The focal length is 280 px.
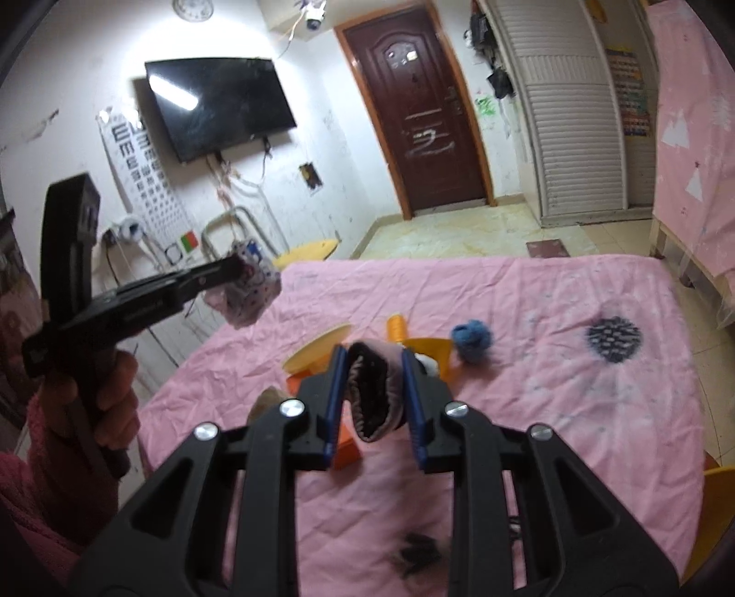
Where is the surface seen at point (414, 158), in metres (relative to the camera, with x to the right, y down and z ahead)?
(0.382, -1.200, 2.374)

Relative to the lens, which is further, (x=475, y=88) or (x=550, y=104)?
(x=475, y=88)

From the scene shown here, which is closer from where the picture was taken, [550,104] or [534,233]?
[550,104]

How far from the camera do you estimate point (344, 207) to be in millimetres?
2234

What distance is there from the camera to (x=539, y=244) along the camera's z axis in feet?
5.315

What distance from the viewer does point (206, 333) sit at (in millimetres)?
1002

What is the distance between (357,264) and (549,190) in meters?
1.840

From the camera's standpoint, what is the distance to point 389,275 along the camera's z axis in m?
0.363

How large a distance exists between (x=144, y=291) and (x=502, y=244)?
6.523ft

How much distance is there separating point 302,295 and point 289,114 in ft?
5.258

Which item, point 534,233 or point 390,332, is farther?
point 534,233

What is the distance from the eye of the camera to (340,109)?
7.185 ft

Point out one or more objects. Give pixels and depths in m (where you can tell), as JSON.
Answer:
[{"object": "orange box", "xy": [347, 448], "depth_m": 0.163}, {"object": "cream brush", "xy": [317, 354], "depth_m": 0.228}, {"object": "wrapper", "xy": [248, 294], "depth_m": 0.212}, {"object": "orange scoop", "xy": [430, 352]}, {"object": "orange thread spool", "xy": [398, 329]}, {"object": "blue yarn ball", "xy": [471, 340], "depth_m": 0.201}]

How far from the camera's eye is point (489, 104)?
182.6 centimetres

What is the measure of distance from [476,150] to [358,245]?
135.8cm

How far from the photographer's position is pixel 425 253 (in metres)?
2.036

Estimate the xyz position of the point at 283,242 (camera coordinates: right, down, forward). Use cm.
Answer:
(-49.4, -26.2, 151.3)

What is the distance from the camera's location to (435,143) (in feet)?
7.349
